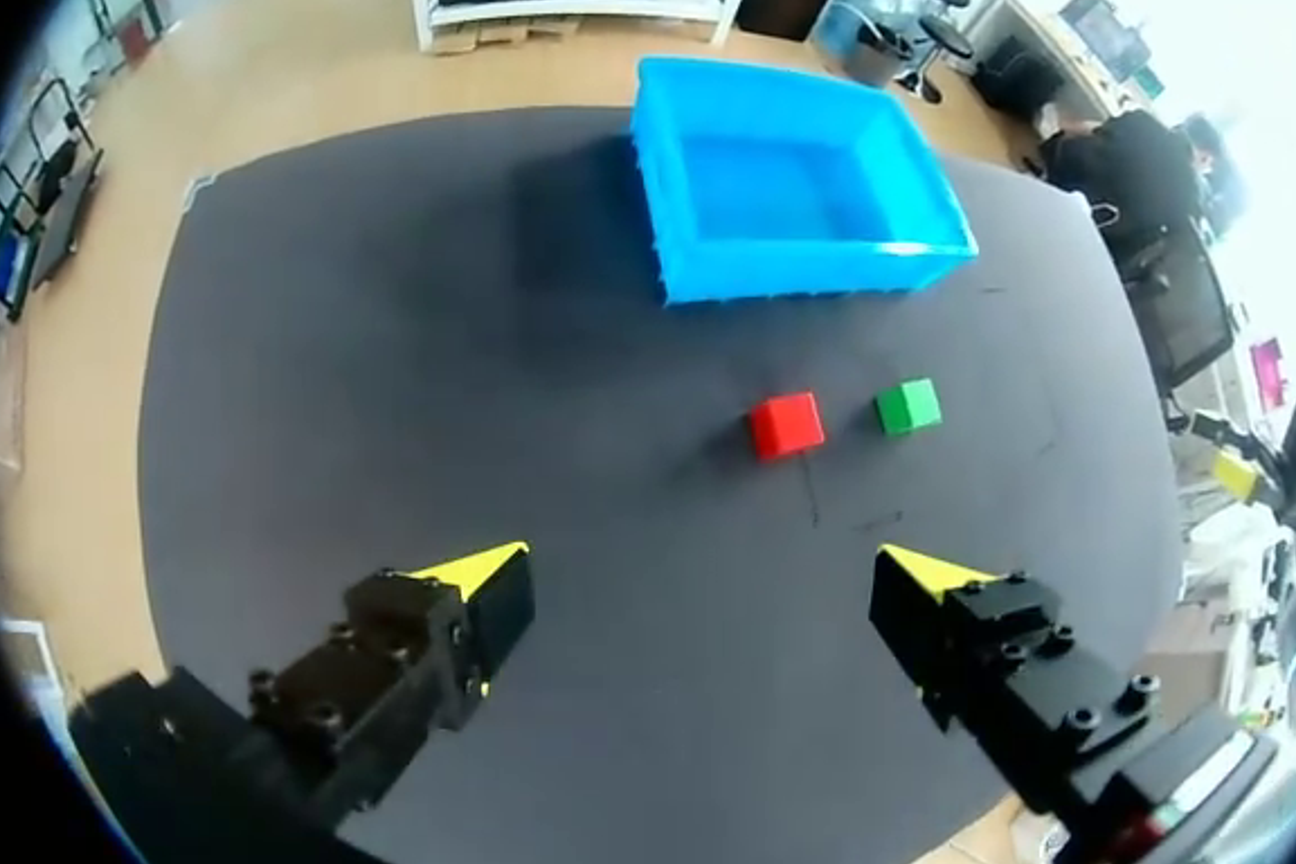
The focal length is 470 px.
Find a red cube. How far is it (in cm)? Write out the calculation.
Position in the image: (786, 424)
Edge pixels: (754, 434), (817, 416)
Size in pixels = √((817 - 754)² + (434 - 416)²) = 66 px
Real size ≈ 3.7 cm
Distance = focal length · real size / size in pixels = 470 · 3.7 / 66 = 26.3 cm
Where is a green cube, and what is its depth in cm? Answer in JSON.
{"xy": [912, 403], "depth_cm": 28.6}
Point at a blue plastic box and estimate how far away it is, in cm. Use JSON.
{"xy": [793, 183], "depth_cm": 35.2}
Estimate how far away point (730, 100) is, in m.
0.31
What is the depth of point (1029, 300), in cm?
41.3
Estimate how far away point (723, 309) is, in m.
0.30
